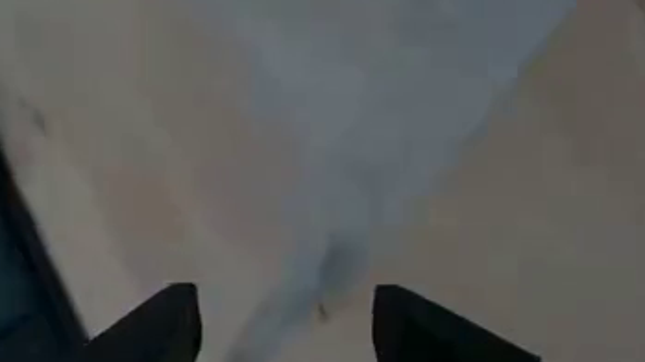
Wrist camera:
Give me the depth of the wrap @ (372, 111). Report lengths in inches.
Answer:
About 9.2 inches from the camera.
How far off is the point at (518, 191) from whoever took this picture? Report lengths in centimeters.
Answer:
The camera is 22.1 centimeters from the point at (518, 191).
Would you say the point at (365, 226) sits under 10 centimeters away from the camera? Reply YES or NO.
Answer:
NO
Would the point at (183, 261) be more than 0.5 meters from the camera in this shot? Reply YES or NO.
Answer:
NO
